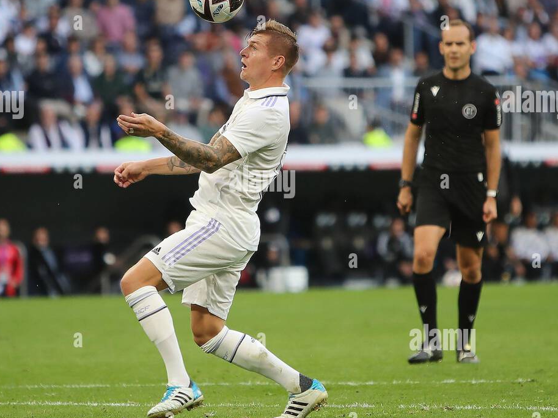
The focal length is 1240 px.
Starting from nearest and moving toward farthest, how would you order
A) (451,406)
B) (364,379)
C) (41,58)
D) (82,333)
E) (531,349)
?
(451,406) < (364,379) < (531,349) < (82,333) < (41,58)

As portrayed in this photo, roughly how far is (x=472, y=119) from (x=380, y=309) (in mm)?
5584

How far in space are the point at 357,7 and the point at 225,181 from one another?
17.3m

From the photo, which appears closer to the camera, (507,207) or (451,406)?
(451,406)

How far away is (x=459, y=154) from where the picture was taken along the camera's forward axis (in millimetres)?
9246

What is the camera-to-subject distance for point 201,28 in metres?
21.5

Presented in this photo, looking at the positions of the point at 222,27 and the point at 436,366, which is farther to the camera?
the point at 222,27

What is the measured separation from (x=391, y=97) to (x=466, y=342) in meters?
11.6

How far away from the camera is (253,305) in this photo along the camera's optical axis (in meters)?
15.4

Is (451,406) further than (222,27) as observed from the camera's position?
No

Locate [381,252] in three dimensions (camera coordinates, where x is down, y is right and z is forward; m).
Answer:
(0.72, 1.69, 20.43)

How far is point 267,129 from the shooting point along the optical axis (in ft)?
20.8

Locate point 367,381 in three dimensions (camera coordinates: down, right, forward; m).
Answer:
(1.14, 0.59, 8.18)

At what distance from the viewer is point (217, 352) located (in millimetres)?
6542

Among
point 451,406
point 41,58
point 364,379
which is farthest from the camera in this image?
point 41,58

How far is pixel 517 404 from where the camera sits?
22.7 ft

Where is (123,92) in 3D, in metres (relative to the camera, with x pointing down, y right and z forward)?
(-1.78, -2.37, 18.85)

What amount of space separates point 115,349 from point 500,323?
4098 millimetres

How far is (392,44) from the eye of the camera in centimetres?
2288

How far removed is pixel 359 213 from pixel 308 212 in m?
0.88

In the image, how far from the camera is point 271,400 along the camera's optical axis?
7.37 metres

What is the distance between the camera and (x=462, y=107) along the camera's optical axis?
9176 mm

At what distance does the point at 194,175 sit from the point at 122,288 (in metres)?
14.1
